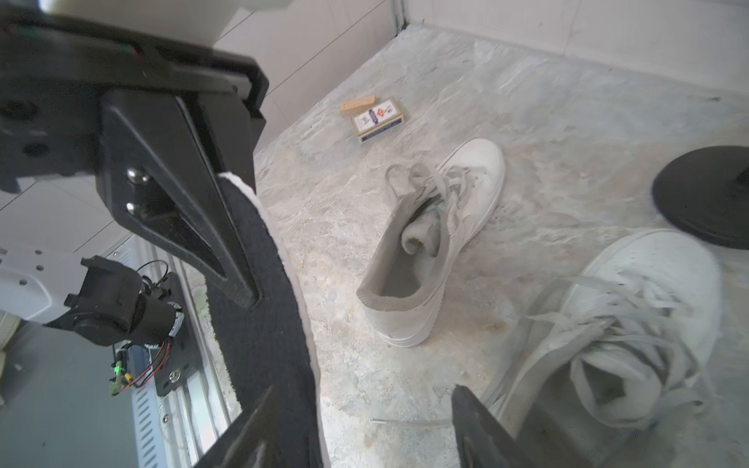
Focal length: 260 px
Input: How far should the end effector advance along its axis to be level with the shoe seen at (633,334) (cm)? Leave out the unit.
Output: 6.6
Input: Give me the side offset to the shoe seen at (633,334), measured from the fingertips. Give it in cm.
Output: 17.2 right
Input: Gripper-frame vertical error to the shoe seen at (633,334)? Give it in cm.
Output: 3.3 down
